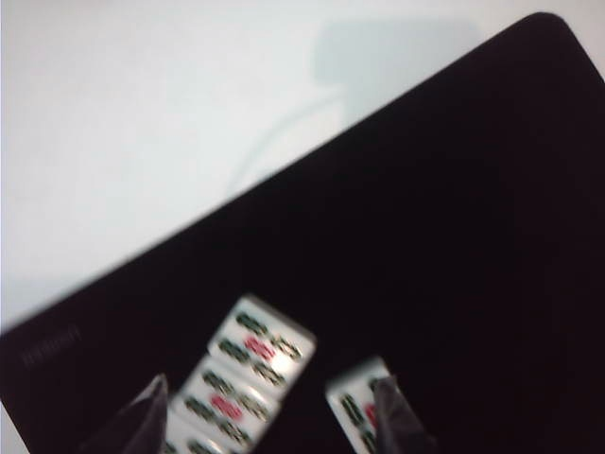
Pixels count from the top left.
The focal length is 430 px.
How far back from the lens is the mahjong tile @ (x=261, y=344) (cm)? Format: JSON

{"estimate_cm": 21.2}

Does the ray from the fingers go within 5 centimetres of the mahjong tile @ (x=261, y=344)? Format: JSON

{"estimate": false}

